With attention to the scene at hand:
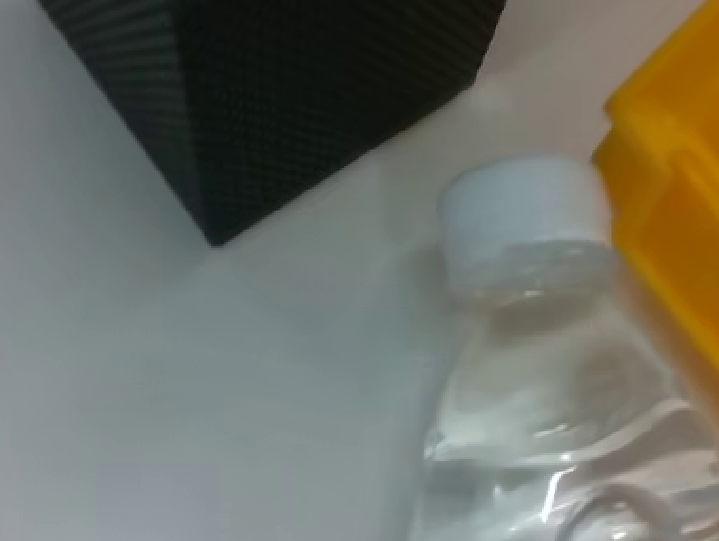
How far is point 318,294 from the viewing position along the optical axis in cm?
24.4

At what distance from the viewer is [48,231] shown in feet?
0.798

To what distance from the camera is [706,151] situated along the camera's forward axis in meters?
0.193

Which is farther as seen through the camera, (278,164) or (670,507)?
(278,164)

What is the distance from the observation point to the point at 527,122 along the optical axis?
0.260 m

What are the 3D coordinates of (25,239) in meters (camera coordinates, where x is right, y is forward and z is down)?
(-0.070, 0.242, -0.007)

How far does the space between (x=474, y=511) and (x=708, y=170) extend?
0.068m

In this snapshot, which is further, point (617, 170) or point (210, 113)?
point (617, 170)

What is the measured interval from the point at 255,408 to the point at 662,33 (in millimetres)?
128

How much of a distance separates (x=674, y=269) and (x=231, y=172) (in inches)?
3.27

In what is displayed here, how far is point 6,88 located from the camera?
0.252 meters

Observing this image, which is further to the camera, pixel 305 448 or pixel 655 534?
pixel 305 448

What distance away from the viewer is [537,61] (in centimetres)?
26.5

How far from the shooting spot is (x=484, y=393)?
0.200m

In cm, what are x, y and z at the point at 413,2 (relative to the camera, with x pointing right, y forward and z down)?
(0.9, 19.6, -4.5)

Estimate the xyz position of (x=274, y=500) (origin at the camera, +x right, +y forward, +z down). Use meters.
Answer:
(-0.017, 0.230, 0.046)

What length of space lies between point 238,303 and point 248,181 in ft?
0.103

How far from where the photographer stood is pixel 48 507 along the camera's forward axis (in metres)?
0.226

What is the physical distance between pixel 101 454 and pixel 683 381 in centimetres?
12.1

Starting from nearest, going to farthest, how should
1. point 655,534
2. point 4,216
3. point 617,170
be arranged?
point 655,534, point 617,170, point 4,216

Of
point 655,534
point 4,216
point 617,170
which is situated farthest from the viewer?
point 4,216

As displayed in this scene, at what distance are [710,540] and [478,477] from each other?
0.038 m

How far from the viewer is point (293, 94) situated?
19.8cm
